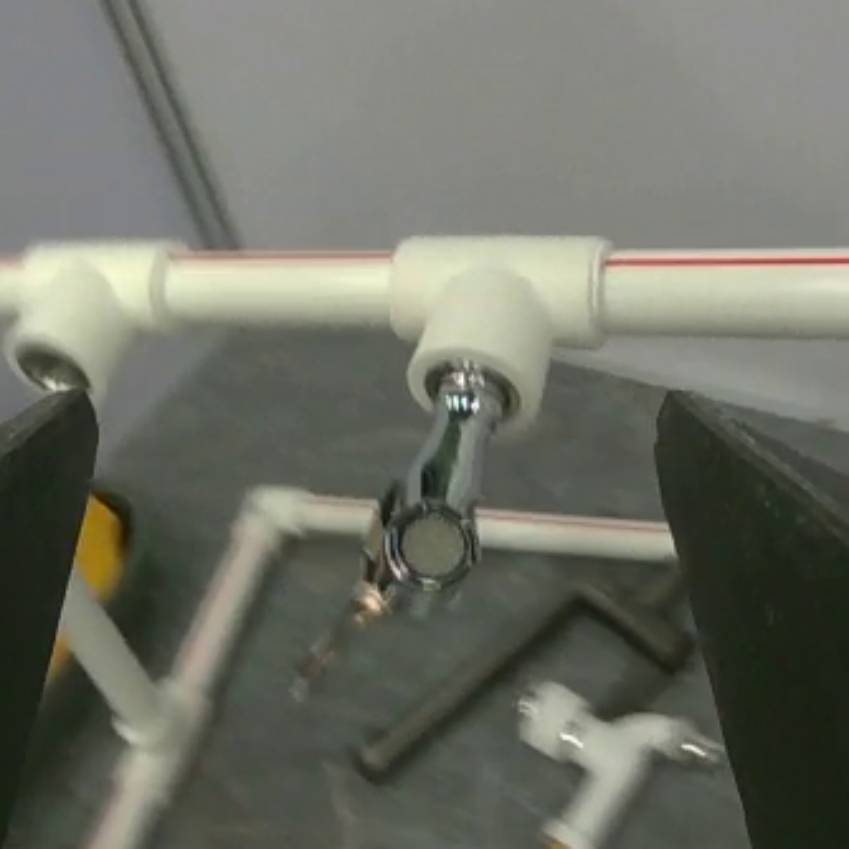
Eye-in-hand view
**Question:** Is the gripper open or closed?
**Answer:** The gripper is open.

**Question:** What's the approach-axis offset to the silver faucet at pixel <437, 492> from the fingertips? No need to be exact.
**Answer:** 4cm

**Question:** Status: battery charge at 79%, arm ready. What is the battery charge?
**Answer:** The battery charge is 79%.

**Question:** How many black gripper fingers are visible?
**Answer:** There are two black gripper fingers visible.

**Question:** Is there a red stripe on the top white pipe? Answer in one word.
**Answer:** Yes

